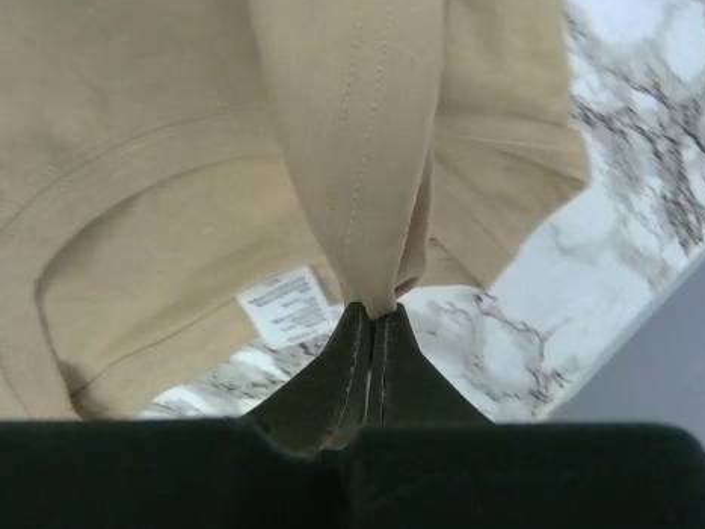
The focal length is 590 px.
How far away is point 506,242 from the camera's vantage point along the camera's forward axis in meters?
0.248

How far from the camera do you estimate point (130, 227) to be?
226mm

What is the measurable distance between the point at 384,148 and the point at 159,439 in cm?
12.0

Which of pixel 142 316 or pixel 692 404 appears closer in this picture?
pixel 142 316

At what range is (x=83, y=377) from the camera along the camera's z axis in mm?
255

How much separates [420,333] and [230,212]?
105mm

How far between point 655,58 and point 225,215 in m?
0.184

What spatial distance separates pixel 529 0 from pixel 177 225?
152 mm

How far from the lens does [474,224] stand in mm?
243

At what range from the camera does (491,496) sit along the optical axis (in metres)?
0.032

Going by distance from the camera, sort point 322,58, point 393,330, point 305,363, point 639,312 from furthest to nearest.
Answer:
point 639,312 → point 305,363 → point 322,58 → point 393,330

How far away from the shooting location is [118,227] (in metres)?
0.225

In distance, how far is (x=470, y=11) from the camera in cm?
19.6

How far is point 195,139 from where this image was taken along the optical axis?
0.702 ft

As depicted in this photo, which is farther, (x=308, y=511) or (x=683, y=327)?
(x=683, y=327)

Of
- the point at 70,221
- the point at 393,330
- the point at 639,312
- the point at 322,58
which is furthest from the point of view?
the point at 639,312

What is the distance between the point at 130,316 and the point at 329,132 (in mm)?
137

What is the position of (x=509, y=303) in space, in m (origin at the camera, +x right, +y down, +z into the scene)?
(0.074, 0.018, 0.277)

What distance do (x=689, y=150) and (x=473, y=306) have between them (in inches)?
4.75

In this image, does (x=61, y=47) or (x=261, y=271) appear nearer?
(x=61, y=47)

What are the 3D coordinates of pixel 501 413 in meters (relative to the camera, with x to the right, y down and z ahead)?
(0.080, 0.079, 0.313)

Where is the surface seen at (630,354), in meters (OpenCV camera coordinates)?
(0.168, 0.054, 0.346)

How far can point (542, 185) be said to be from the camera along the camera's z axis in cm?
23.7
